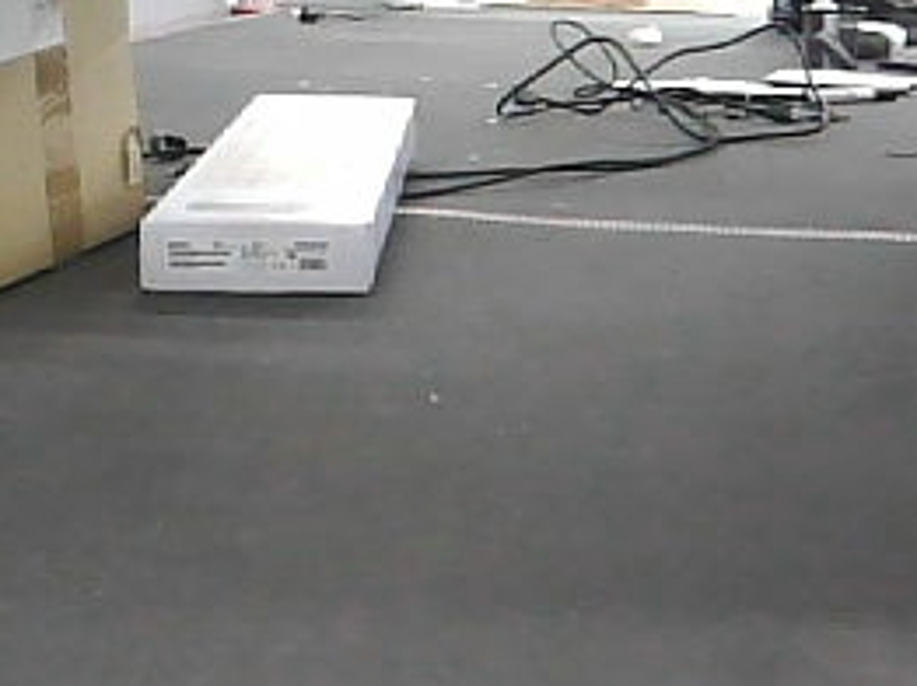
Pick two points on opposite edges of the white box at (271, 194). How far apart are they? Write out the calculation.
Real size ≈ 14.5 cm
Edge pixels: (169, 194), (397, 194)
Apparent size = 397 - 169 = 228 px
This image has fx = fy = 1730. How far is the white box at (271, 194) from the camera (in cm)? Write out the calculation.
Depth = focal length × real size / apparent size = 1730 × 14.5 / 228 = 110.0 cm
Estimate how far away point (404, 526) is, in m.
0.703
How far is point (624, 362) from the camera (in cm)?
95.0
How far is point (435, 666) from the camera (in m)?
0.583
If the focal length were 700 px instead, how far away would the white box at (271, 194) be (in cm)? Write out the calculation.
Depth = focal length × real size / apparent size = 700 × 14.5 / 228 = 44.5 cm
